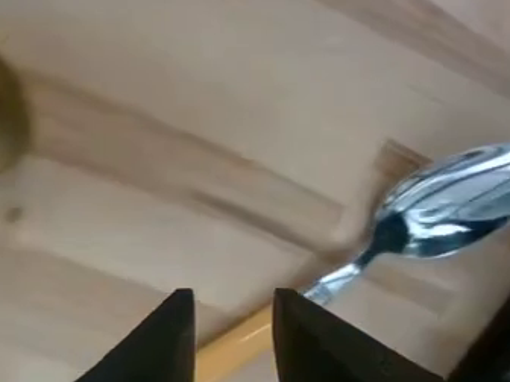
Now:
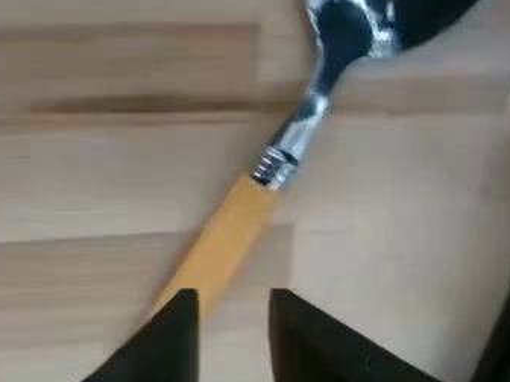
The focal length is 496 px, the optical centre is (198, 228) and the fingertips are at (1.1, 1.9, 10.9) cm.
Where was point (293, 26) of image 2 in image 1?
[362, 217]
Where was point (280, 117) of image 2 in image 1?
[329, 265]
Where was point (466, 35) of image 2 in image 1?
[443, 263]
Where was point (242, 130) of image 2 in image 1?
[300, 262]
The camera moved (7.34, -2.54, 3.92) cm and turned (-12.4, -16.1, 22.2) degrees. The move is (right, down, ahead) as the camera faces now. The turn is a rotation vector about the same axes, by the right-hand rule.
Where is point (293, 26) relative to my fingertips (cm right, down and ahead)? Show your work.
Same point in image 1: (362, 217)
Lens distortion: small
Corrected for the turn = (362, 217) rotated by (12.4, 16.1, -22.2) degrees = (503, -6)
Disparity in x = 503 - 293 = 210 px
Pixels from centre = 503 - 198 = 305 px
Depth = (focal length × move right - pixels from centre × move ahead) / disparity = (496 × 7.34 - 305 × 3.92) / 210 = (3640.64 - 1195.6) / 210 = 2445.04 / 210 = 11.6 cm
Right of the camera = (x - centre x) × depth / focal length = (293 - 198) × 11.6 / 496 = 2.2 cm
Down from the camera = (y - centre y) × depth / focal length = (26 - 228) × 11.6 / 496 = -4.7 cm
From the fingertips = (right, down, depth) - fingertips = (2.2, -4.7, 11.6) - (1.1, 1.9, 10.9) = (1.1, -6.6, 0.7) cm
Between the fingers? no
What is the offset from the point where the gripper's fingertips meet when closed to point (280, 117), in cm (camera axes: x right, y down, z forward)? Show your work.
Same point in image 1: (329, 265)
Lens distortion: small
Corrected for the turn = (329, 265) rotated by (12.4, 16.1, -22.2) degrees = (479, 67)
Disparity in x = 479 - 280 = 199 px
Pixels from centre = 479 - 198 = 281 px
Depth = (focal length × move right - pixels from centre × move ahead) / disparity = (496 × 7.34 - 281 × 3.92) / 199 = (3640.64 - 1101.52) / 199 = 2539.12 / 199 = 12.8 cm
Right of the camera = (x - centre x) × depth / focal length = (280 - 198) × 12.8 / 496 = 2.1 cm
Down from the camera = (y - centre y) × depth / focal length = (117 - 228) × 12.8 / 496 = -2.9 cm
From the fingertips = (right, down, depth) - fingertips = (2.1, -2.9, 12.8) - (1.1, 1.9, 10.9) = (1.0, -4.8, 1.9) cm
Between the fingers? no
